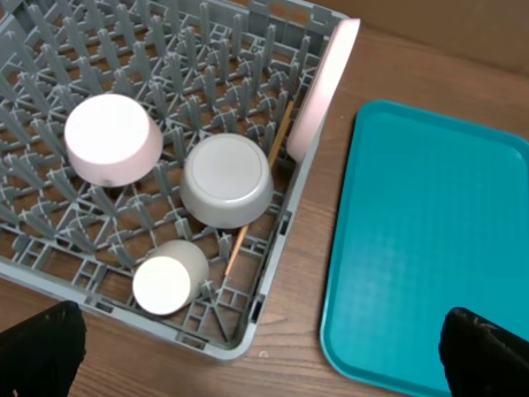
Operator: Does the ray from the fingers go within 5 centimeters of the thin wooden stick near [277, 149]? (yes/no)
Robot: No
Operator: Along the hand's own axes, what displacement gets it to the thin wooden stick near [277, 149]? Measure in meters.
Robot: Move the gripper 0.017 meters right, 0.104 meters down and 0.422 meters forward.
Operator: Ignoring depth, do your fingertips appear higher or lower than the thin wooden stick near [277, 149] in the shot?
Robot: In the shot, the fingertips appear lower than the thin wooden stick near [277, 149].
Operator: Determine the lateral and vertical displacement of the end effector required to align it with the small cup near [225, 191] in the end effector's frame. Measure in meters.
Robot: In the gripper's frame, pointing the fingers straight at the small cup near [225, 191] calls for a shift of 0.045 meters left and 0.114 meters down.
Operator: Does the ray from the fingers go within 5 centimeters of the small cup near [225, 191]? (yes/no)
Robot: No
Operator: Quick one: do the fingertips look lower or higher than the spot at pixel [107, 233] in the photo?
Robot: In the photo, the fingertips appear lower than the spot at pixel [107, 233].
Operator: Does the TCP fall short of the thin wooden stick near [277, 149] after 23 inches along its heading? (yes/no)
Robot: No
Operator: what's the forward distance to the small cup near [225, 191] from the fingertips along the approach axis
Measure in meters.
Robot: I'd say 0.309 meters.
